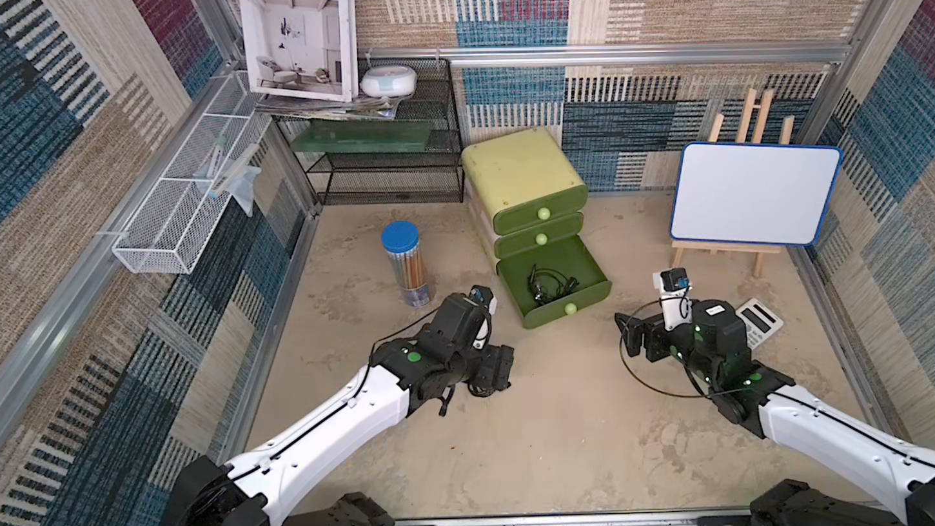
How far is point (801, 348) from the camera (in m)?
0.973
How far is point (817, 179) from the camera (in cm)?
95.6
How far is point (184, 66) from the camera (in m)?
0.823
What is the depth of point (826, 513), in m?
0.588
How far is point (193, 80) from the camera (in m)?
0.851
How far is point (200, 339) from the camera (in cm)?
85.1
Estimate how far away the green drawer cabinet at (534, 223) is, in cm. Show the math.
Edges: (483, 240), (586, 206)
True span ≈ 22.1 cm
Apparent span = sqrt((586 - 483)^2 + (240 - 206)^2) = 108 px
Focal length ≈ 490 px
Distance = focal length * true span / apparent span = 490 * 22.1 / 108 = 100.3 cm
